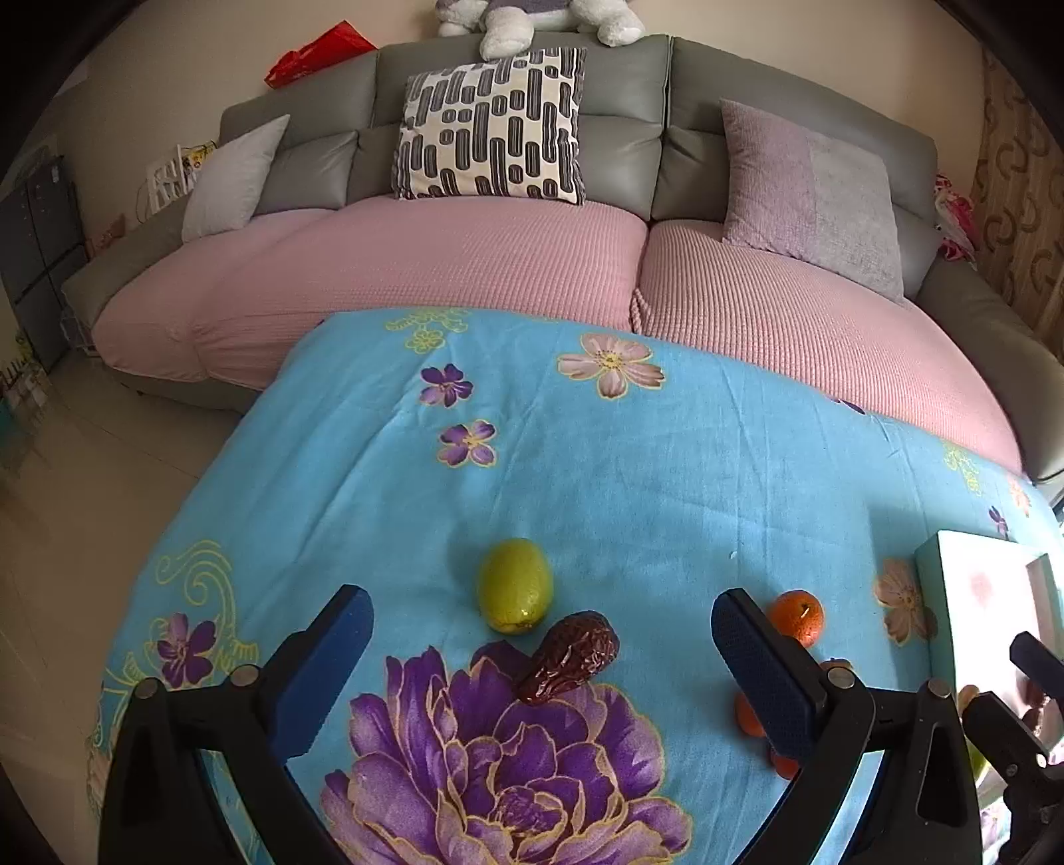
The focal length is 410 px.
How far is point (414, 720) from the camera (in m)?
0.164
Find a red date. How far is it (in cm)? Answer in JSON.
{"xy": [569, 655], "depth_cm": 16.8}
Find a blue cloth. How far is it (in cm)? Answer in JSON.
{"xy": [665, 480], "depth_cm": 26.0}
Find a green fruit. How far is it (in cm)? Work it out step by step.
Location: (515, 586)
Opposite edges: (515, 538), (515, 635)
Apparent span = 635 - 538 = 97 px
True span: about 4.8 cm
Depth = focal length * true span / apparent span = 410 * 4.8 / 97 = 20.3 cm
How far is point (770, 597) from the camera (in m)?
0.211
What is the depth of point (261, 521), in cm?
22.0
